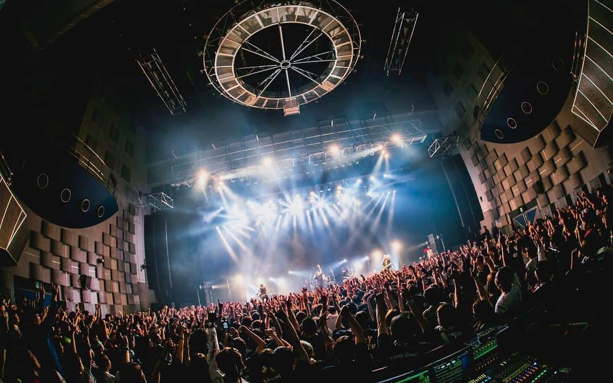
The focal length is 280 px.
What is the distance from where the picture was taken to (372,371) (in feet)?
7.52

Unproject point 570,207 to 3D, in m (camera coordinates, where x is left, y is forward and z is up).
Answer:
(-7.58, 8.04, -0.47)

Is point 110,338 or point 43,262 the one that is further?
point 43,262

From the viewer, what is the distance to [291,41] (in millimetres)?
13078

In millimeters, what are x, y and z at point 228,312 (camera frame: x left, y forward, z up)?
(2770, 9930, -4291)

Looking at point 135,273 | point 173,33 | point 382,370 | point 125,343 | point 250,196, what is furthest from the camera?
point 250,196

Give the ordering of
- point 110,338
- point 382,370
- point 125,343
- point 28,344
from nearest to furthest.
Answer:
point 382,370 → point 28,344 → point 125,343 → point 110,338

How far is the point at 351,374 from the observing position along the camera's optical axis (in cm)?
226

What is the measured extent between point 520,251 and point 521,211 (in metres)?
9.27

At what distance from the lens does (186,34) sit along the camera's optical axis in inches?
451

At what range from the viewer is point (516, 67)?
1048 centimetres

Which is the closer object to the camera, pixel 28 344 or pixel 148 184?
pixel 28 344

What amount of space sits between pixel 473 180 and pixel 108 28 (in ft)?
60.8

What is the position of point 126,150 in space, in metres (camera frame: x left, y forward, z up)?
(9.30, 14.44, 2.11)

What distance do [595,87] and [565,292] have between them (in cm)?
947

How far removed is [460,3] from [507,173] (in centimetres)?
796

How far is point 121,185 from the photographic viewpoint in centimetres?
1362

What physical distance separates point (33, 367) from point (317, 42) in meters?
13.5

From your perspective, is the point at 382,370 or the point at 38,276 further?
the point at 38,276

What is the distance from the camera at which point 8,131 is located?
24.6 ft

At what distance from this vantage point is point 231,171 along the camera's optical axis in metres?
15.0

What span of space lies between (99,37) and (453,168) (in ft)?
59.5

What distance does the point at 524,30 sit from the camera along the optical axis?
10344mm
